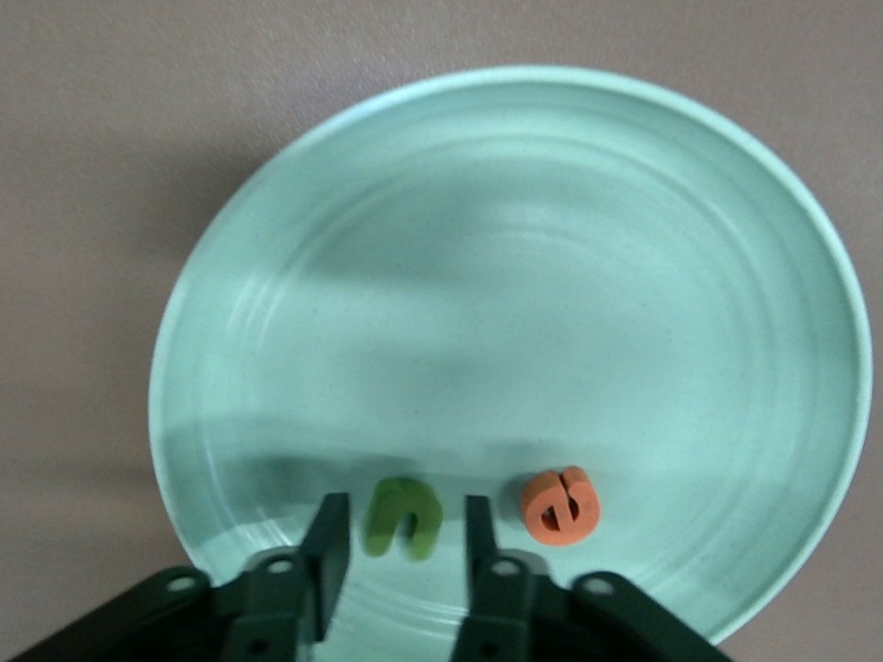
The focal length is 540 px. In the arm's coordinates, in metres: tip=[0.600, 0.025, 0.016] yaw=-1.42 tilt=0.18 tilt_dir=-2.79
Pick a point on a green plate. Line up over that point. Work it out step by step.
Green plate: pixel (507, 275)
Where the gripper would land: (410, 519)
Gap right in the picture ≈ 0.031 m
Gap up in the picture ≈ 0.075 m
Picture right, in the arm's axes = (cos(yaw), sin(yaw)) = (cos(-1.42), sin(-1.42)) = (0.150, -0.989)
Picture up, in the arm's axes = (-sin(yaw), cos(yaw)) = (0.989, 0.150)
Move = gap right × picture right + gap up × picture up = 0.031 × (0.150, -0.989) + 0.075 × (0.989, 0.150) = (0.079, -0.019) m
New position = tip + move = (0.600, 0.025) + (0.079, -0.019) = (0.679, 0.006) m
Distance to move = √(0.079² + (-0.019)²) = 0.081 m
Lined up before moving (within 0.02 m)? 0.081 ≥ 0.02, so no
